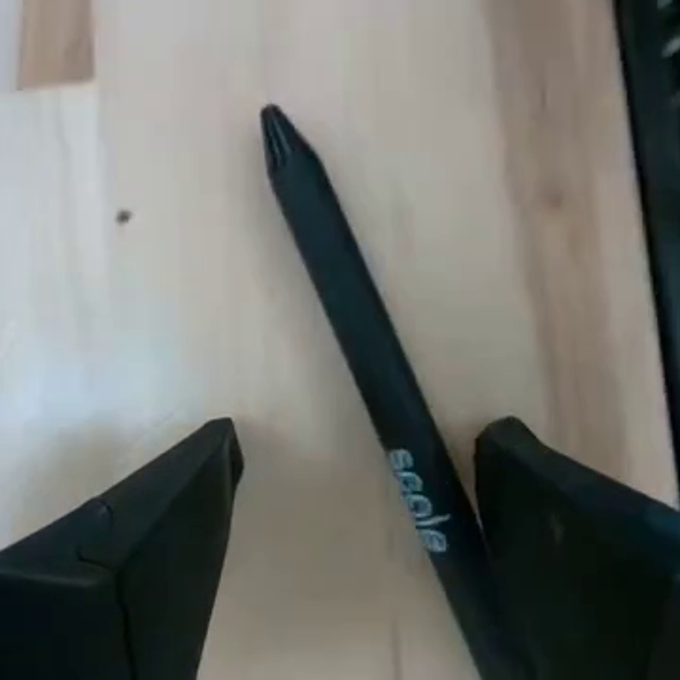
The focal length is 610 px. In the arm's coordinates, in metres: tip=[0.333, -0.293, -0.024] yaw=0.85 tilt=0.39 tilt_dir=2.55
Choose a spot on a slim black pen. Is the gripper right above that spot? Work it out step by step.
Slim black pen: pixel (350, 340)
Spot straight below the gripper: (355, 452)
Offset right in the picture ≈ -0.002 m
Offset up in the picture ≈ 0.019 m
Picture right, in the arm's axes = (cos(yaw), sin(yaw)) = (cos(0.85), sin(0.85)) = (0.660, 0.751)
Picture up, in the arm's axes = (-sin(yaw), cos(yaw)) = (-0.751, 0.660)
Move = offset right * picture right + offset up * picture up = -0.002 * (0.660, 0.751) + 0.019 * (-0.751, 0.660) = (-0.016, 0.011) m
Target = tip + move = (0.333, -0.293) + (-0.016, 0.011) = (0.317, -0.282) m
Distance to move = sqrt((-0.016)^2 + 0.011^2) = 0.019 m
Lined up (within 0.02 m)? 0.019 < 0.02, so yes
